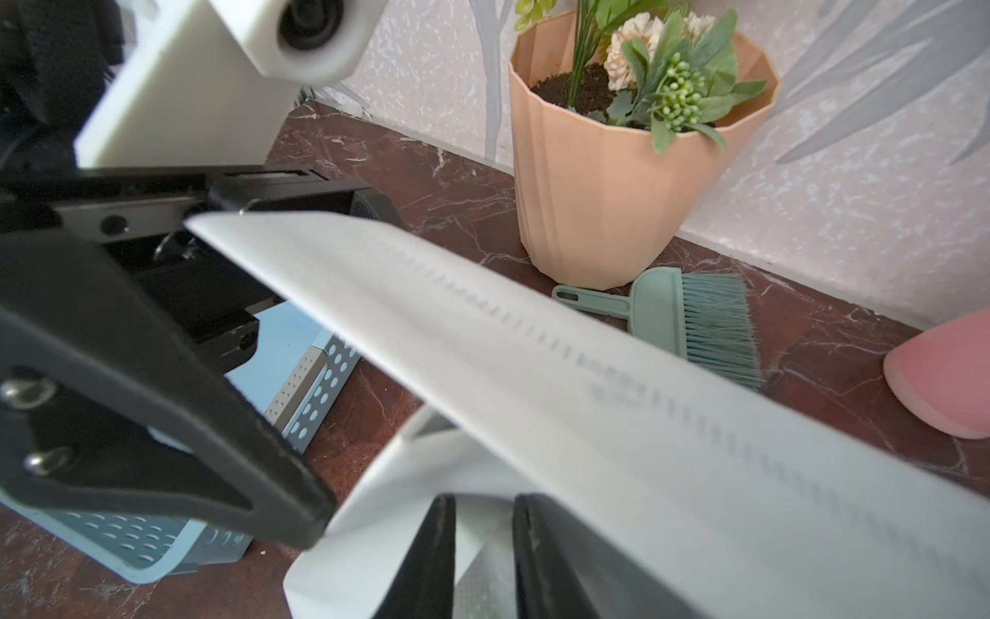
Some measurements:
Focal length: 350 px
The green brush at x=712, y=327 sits 34.2 cm from the camera.
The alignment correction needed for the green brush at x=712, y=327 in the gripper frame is 22.3 cm right and 7.8 cm down.
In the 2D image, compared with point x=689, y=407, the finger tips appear lower.
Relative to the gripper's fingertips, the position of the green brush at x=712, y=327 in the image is higher.
